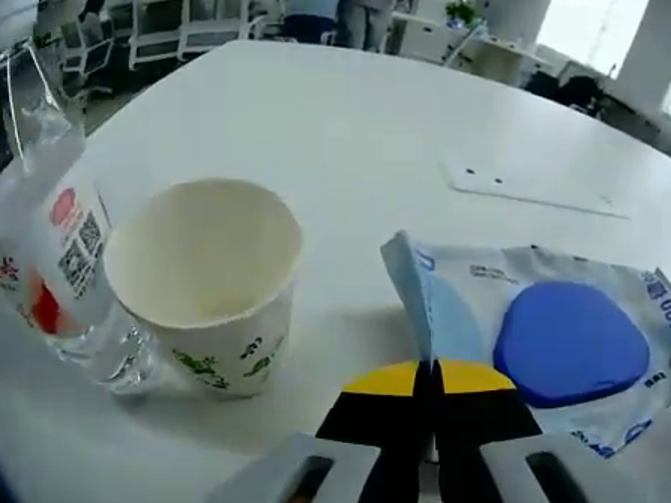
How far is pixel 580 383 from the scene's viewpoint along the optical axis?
105 millimetres

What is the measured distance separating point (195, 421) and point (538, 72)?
2.854 m

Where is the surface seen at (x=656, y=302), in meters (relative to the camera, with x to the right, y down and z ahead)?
(0.206, 0.041, 0.127)

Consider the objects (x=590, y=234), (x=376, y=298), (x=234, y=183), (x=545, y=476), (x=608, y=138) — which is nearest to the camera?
(x=545, y=476)

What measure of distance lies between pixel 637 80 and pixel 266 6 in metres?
4.287

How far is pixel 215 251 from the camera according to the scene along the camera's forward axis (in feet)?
0.448

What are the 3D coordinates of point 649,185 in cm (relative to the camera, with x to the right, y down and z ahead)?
(65.3, -13.2, 41.6)

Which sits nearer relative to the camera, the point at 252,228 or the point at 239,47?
the point at 252,228

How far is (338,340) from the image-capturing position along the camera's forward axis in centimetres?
17.1

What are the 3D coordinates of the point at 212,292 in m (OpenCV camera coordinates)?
(-0.065, 0.021, 0.156)

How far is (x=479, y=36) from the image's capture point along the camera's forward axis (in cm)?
234.9

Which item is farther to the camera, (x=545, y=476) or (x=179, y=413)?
(x=179, y=413)

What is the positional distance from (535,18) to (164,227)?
4951mm

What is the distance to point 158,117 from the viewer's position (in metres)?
0.337

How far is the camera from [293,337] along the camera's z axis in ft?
0.558

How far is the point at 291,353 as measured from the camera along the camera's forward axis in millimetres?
162

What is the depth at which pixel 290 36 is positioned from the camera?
194.1 centimetres

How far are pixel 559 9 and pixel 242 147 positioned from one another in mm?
4493

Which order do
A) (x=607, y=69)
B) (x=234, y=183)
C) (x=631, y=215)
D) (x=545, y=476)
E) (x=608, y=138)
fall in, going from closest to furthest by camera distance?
(x=545, y=476) → (x=234, y=183) → (x=631, y=215) → (x=608, y=138) → (x=607, y=69)

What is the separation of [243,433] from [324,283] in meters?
0.103

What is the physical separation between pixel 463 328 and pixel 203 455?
0.139 metres

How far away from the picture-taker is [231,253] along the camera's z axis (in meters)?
0.137

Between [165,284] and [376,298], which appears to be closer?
[165,284]
